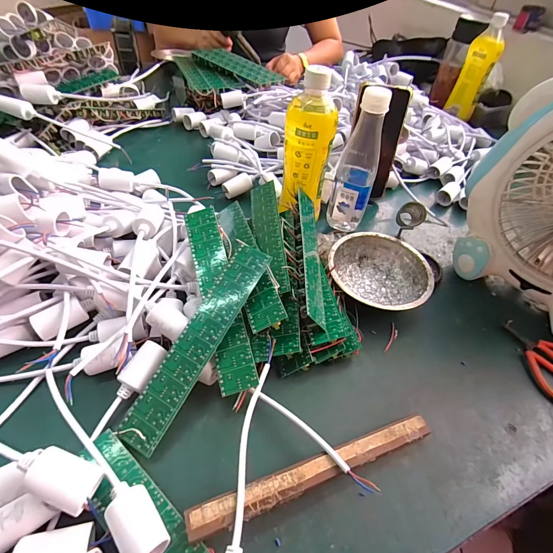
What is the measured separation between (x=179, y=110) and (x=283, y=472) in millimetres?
703

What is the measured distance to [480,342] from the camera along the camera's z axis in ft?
1.25

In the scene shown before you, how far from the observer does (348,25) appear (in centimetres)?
110.3

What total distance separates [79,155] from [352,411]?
53.9 cm

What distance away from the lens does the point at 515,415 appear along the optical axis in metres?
0.32

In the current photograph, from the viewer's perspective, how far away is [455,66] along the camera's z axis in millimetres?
814

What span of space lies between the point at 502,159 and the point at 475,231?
0.304ft

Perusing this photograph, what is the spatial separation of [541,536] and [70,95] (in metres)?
1.44

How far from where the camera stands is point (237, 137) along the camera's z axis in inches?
23.87

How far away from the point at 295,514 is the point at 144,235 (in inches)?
12.56

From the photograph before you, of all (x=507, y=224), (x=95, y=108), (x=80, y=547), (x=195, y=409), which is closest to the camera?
(x=80, y=547)

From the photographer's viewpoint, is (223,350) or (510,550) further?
(510,550)

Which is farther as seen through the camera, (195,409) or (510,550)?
(510,550)

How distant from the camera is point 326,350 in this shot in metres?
0.33

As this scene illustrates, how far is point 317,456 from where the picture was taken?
0.26 m

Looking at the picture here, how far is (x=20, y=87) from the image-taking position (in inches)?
21.49

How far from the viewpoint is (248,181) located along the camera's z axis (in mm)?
525

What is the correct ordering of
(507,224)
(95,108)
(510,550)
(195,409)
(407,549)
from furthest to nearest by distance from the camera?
(510,550) > (95,108) > (507,224) > (195,409) > (407,549)

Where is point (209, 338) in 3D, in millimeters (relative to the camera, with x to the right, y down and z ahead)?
(-61, 57, 297)

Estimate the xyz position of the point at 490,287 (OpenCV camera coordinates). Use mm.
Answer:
(306, 16, 446)

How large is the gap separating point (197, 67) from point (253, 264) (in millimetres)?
667

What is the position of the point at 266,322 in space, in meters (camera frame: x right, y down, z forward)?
(-0.009, 0.043, 0.301)

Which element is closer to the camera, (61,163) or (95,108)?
(61,163)
